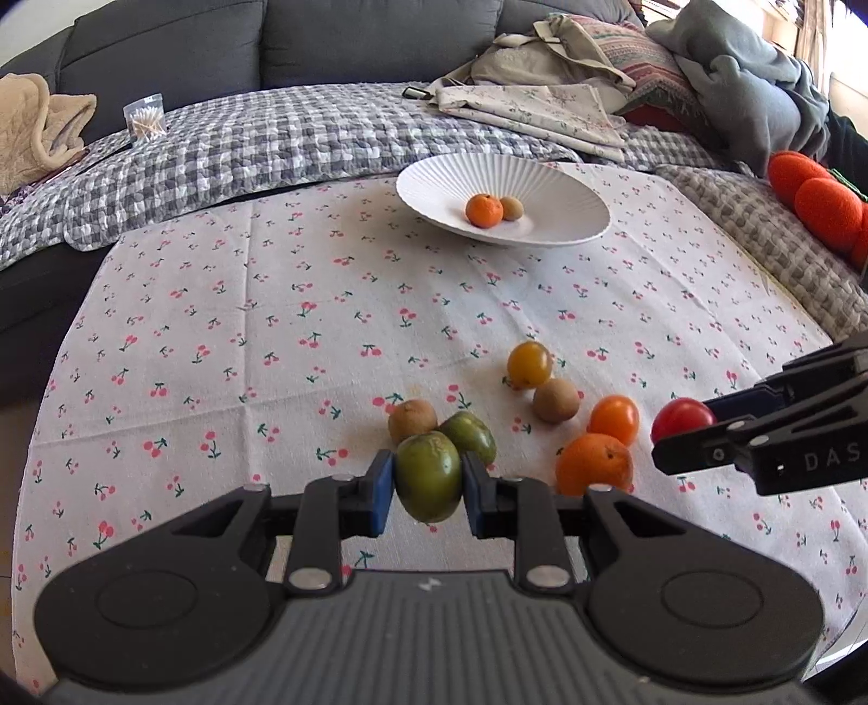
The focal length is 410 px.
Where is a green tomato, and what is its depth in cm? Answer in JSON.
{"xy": [426, 459], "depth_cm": 13.8}
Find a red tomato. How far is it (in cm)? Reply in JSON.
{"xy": [682, 415], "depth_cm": 16.1}
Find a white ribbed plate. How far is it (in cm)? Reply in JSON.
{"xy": [565, 213], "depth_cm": 38.6}
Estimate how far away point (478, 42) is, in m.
0.743
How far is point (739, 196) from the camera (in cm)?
45.1
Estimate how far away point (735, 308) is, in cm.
33.1
